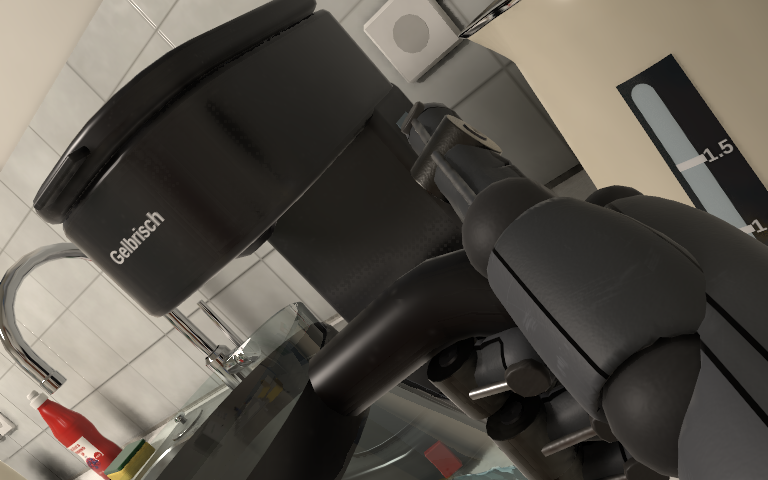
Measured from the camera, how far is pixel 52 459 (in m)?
1.497

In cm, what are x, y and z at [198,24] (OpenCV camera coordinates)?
(-21.8, -25.4, 73.2)

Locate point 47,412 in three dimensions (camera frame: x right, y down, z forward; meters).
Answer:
(-0.633, 0.325, 1.169)

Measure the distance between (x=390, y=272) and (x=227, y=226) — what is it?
0.690 feet

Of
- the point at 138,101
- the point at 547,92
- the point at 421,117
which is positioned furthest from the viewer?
the point at 138,101

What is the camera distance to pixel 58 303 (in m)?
1.136

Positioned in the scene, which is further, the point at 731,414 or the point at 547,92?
the point at 547,92

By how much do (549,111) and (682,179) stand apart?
72 millimetres

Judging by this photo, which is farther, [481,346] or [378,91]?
[378,91]

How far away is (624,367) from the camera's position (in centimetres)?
7.8

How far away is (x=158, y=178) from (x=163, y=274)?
68mm

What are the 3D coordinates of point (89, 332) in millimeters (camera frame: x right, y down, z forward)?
(-547, 172, 1153)

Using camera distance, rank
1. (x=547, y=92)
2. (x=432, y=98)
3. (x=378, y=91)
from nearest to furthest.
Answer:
(x=547, y=92) → (x=378, y=91) → (x=432, y=98)

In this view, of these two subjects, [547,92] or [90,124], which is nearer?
[547,92]

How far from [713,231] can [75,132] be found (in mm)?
952

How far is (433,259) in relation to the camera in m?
0.120

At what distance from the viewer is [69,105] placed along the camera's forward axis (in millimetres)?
868

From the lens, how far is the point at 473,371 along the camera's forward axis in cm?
11.4

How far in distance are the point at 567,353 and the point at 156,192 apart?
1.067 feet

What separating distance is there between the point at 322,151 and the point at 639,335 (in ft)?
1.142

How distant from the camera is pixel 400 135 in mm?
490

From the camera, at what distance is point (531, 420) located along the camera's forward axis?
111mm

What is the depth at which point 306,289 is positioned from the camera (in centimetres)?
90.6
